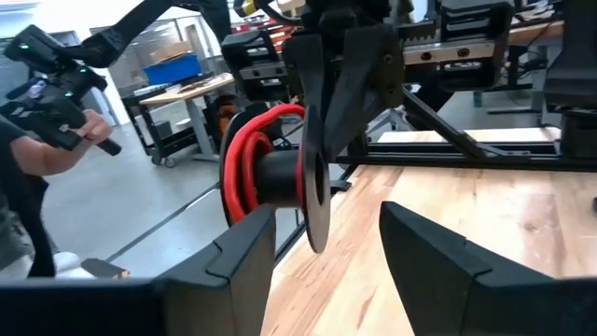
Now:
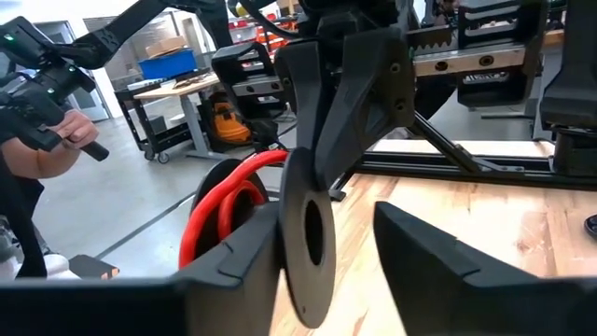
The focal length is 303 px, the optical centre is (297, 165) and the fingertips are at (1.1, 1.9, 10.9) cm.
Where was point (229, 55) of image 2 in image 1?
[236, 43]
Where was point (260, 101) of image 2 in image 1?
[264, 83]
